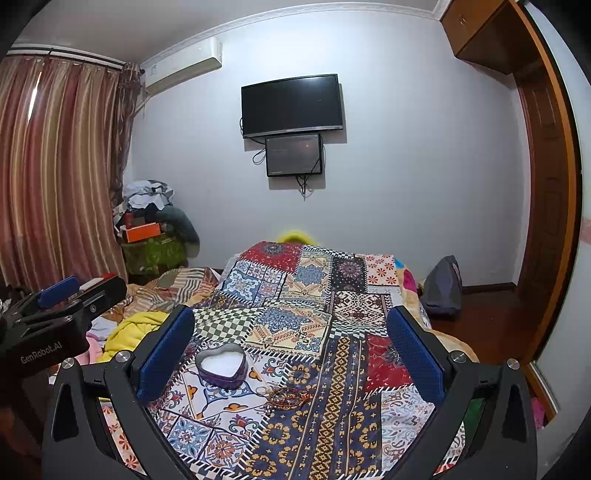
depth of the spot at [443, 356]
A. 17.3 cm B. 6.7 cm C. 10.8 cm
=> B
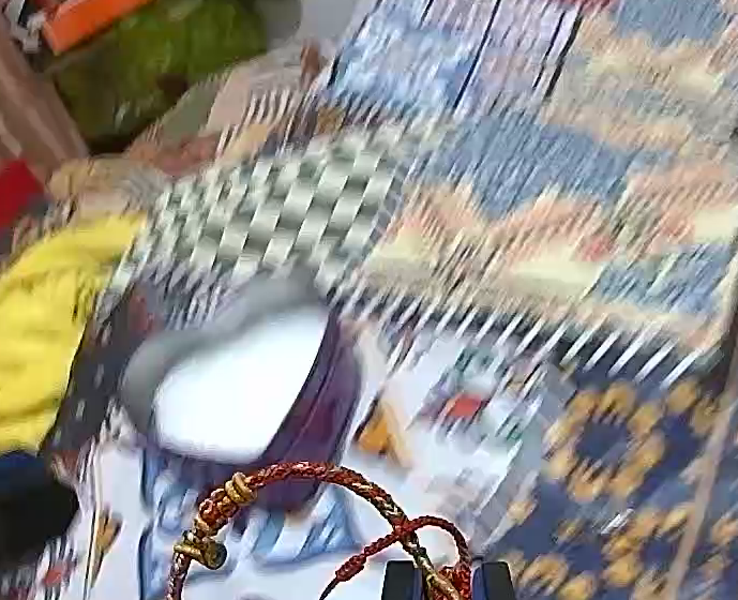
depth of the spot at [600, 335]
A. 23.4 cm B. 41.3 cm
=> A
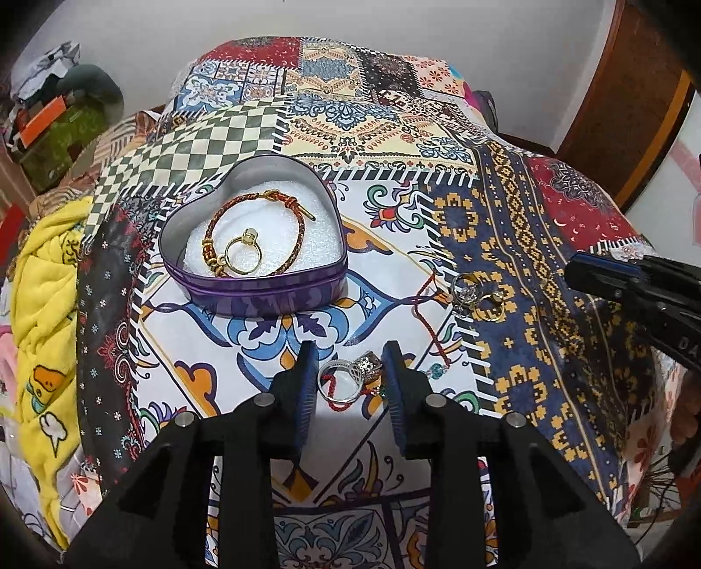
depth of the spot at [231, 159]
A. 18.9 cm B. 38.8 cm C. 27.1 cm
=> A
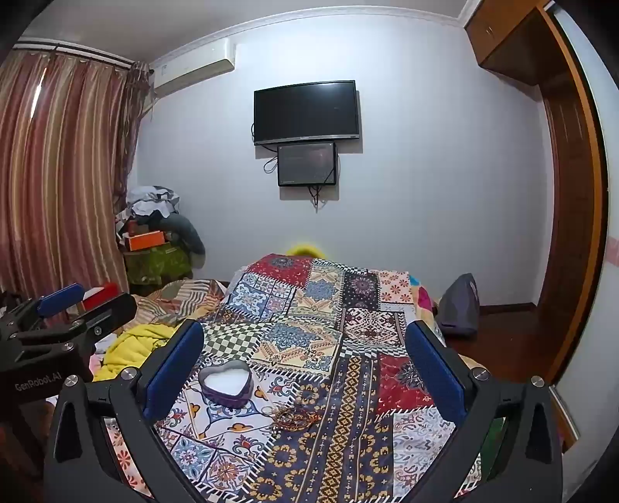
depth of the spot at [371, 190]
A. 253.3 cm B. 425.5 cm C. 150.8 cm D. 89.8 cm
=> C
